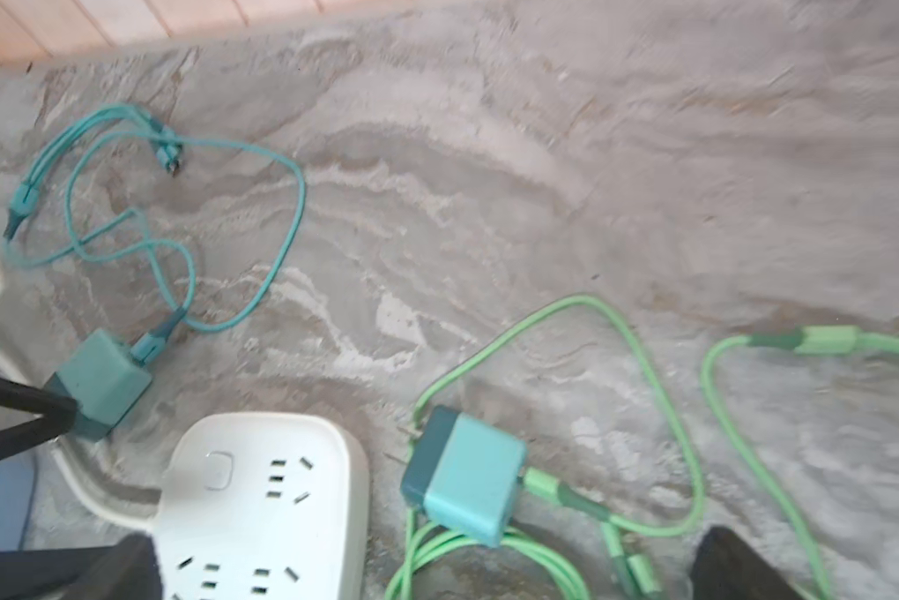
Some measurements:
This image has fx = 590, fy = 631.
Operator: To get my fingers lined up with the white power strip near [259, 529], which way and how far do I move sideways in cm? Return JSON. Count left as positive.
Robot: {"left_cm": 6.7}
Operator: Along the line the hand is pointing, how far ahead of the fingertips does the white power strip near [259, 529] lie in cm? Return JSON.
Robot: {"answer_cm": 11.8}
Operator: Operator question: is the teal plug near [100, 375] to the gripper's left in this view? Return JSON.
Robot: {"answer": true}
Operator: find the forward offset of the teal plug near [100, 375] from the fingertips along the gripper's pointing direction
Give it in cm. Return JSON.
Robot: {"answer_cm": 20.1}
